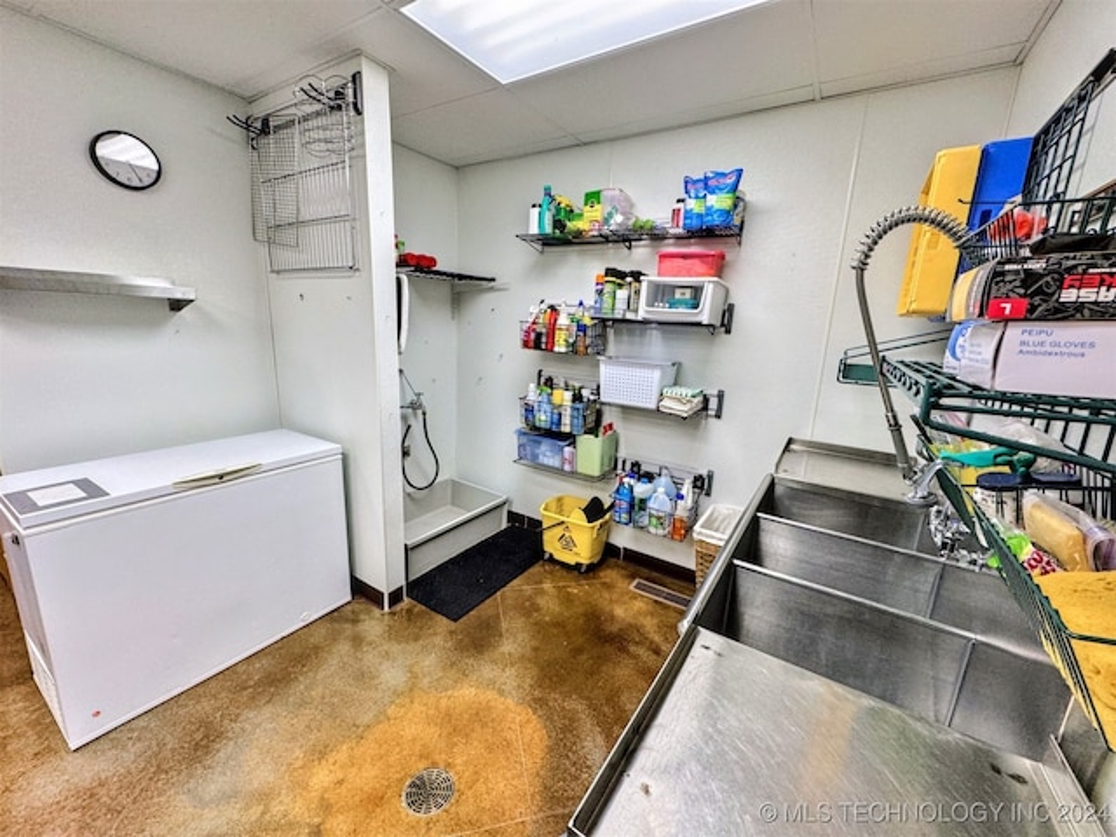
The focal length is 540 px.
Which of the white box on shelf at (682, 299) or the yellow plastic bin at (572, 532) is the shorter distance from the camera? The white box on shelf.
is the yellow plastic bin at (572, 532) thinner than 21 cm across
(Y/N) N.
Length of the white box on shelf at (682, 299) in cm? Approx. 37 cm.
